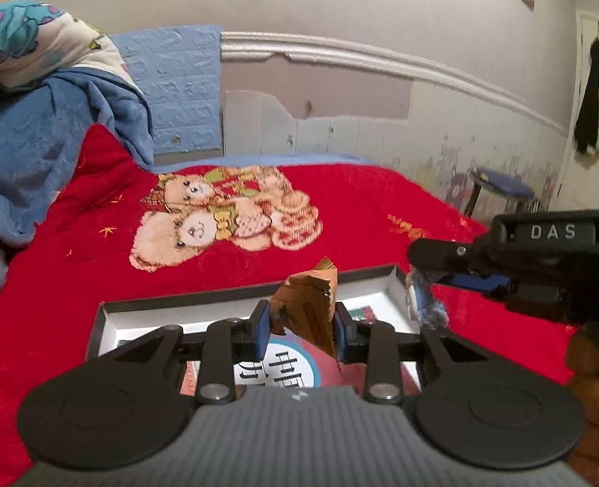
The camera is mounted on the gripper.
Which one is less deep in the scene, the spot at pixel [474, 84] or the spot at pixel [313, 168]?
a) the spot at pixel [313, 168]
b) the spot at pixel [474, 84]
a
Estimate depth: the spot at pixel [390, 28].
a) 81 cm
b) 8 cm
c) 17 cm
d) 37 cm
a
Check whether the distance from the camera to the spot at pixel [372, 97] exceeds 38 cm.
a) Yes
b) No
a
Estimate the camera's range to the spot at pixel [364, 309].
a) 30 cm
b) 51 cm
a
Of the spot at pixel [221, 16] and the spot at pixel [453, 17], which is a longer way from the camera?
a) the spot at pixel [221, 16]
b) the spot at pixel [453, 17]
b
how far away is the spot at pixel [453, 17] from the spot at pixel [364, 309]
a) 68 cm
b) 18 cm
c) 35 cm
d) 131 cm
d
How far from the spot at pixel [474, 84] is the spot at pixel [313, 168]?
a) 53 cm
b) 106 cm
b
